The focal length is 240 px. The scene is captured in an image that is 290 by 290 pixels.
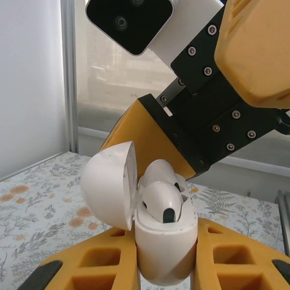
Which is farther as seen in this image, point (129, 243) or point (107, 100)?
point (107, 100)

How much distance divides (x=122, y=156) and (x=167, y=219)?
0.082ft

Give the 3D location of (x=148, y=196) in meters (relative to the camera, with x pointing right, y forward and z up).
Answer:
(0.001, 0.075, -0.016)

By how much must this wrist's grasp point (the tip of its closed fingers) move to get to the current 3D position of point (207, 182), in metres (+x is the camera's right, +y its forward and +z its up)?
(0.208, 0.717, -0.096)

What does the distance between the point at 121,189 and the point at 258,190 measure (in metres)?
0.786

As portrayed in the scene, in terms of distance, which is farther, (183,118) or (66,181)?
(66,181)

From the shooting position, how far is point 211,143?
15.1 cm

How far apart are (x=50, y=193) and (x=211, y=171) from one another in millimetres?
498

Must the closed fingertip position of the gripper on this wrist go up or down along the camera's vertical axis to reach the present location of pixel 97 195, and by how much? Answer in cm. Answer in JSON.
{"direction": "up", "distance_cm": 2.0}

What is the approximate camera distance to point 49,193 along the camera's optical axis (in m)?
0.619

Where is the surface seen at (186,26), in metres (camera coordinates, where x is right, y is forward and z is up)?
(0.024, 0.137, 0.069)

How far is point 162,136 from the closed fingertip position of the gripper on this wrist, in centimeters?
6.0

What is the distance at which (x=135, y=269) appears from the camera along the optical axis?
6.0 cm

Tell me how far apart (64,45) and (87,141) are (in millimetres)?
353

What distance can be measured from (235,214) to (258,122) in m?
0.500

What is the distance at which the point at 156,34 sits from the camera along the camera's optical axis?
142 mm

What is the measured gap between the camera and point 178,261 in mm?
62

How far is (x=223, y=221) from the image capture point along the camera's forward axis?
54.0cm

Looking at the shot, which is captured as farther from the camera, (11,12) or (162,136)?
(11,12)

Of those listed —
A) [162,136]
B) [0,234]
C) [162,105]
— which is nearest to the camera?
[162,136]

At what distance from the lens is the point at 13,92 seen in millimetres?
702

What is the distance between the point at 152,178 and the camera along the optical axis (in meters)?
0.085

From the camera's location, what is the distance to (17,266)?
0.406 meters

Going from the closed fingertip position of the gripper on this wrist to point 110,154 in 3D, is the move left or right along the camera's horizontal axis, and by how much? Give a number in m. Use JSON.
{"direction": "left", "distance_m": 0.020}

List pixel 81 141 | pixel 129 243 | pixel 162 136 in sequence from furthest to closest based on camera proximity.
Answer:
pixel 81 141, pixel 162 136, pixel 129 243

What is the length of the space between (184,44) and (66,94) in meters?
0.788

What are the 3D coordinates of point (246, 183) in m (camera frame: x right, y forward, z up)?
(0.332, 0.758, -0.126)
